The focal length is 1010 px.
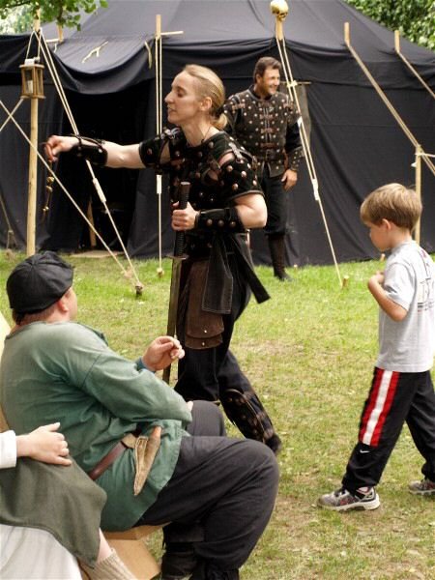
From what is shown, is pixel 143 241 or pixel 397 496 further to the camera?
pixel 143 241

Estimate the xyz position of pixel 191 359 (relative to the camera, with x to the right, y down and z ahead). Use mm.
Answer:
(-102, 275, 4035)

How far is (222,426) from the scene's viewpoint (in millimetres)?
3391

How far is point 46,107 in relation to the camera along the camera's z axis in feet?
35.9

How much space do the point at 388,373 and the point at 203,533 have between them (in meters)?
1.12

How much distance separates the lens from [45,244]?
11.3 m

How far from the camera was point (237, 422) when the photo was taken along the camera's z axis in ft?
14.5

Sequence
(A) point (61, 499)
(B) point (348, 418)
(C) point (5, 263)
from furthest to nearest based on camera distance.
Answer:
(C) point (5, 263)
(B) point (348, 418)
(A) point (61, 499)

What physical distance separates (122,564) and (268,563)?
86 cm

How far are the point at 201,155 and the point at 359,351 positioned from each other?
2.97m

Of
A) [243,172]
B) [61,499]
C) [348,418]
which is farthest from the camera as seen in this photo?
[348,418]

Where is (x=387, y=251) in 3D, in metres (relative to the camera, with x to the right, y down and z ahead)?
(0.69, -0.16, 4.12)

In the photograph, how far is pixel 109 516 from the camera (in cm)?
287

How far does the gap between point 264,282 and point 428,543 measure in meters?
5.56

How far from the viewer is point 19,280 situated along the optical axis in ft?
9.30

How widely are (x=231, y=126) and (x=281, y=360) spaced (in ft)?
8.48

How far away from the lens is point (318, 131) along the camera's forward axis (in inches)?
416

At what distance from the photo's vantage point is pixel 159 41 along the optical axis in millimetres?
10031

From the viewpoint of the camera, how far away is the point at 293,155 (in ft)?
29.1

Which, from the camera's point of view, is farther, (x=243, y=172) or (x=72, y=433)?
(x=243, y=172)

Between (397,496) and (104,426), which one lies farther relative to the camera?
(397,496)

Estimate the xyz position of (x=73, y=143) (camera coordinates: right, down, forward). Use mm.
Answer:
(-588, -599, 4152)

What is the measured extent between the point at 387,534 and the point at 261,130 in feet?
17.2
